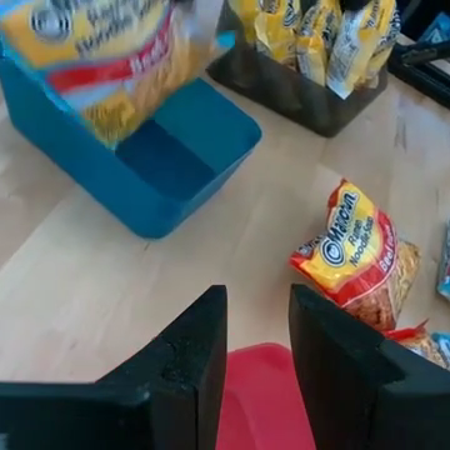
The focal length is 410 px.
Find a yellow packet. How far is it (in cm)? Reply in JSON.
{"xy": [321, 18], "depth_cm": 43.1}
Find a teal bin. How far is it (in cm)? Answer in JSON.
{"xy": [169, 168], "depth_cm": 36.8}
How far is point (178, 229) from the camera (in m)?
0.336
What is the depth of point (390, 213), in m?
0.456
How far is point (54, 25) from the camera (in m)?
0.244
